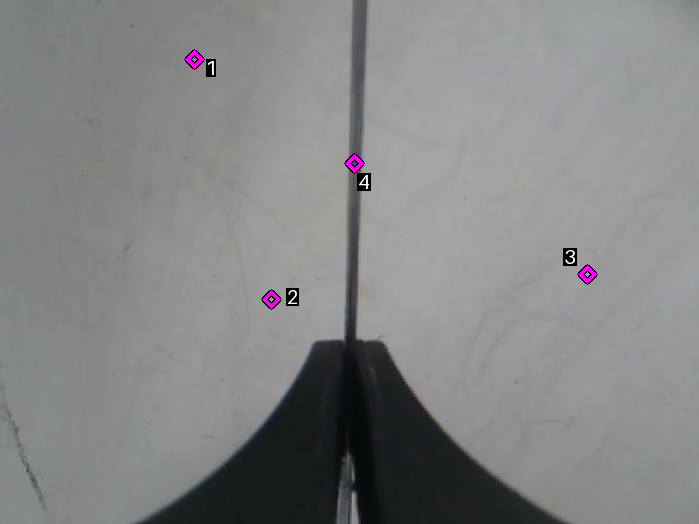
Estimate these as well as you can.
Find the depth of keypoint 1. 0.146 m.
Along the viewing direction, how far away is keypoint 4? 0.149 m.
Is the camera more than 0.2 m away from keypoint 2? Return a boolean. False
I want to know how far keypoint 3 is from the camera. 0.150 m.
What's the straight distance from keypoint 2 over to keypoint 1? 0.073 m.
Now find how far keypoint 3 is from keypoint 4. 0.072 m.
